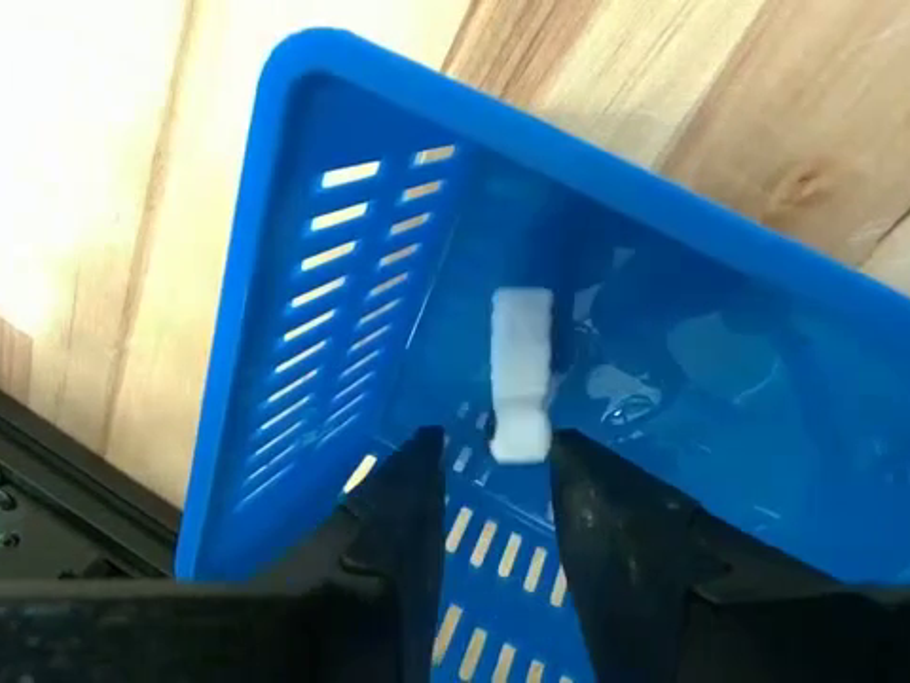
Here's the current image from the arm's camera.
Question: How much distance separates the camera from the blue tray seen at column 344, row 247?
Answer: 104mm.

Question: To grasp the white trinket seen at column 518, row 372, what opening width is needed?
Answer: 12mm.

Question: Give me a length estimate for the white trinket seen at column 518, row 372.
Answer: 36mm.

